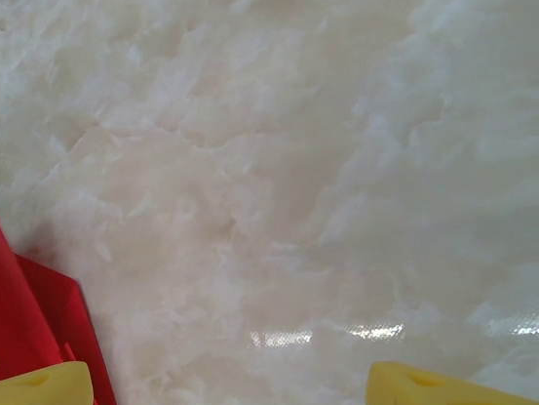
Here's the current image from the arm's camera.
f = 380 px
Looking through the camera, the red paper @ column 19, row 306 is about 26.5 centimetres away.
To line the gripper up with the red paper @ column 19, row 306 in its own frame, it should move 14.5 centimetres to the left and 8.8 centimetres down.
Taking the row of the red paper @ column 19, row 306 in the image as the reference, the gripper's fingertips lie below it.
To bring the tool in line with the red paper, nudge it left.
